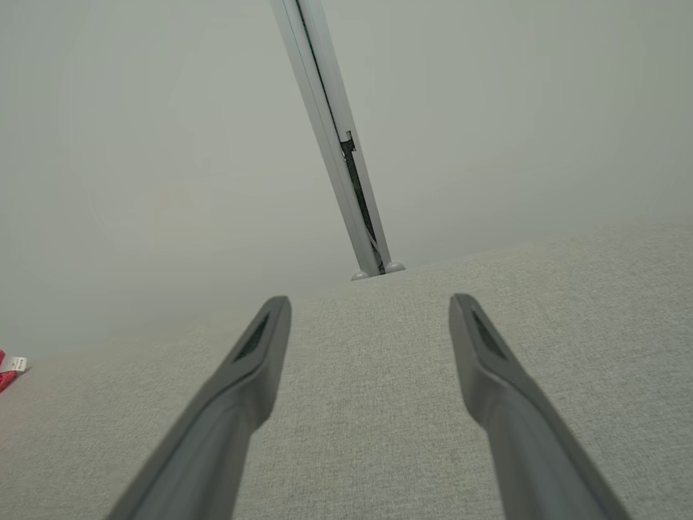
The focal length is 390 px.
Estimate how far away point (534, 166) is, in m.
0.687
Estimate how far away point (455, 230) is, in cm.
75.0
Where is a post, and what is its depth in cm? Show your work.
Pixel: (324, 114)
Edge pixels: (310, 118), (349, 106)
Span in pixels = √((349 - 310)² + (118 - 106)²) = 41 px
True span ≈ 7.0 cm
Depth = focal length × true span / span in pixels = 390 × 7.0 / 41 = 66.6 cm
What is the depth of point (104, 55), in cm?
62.9
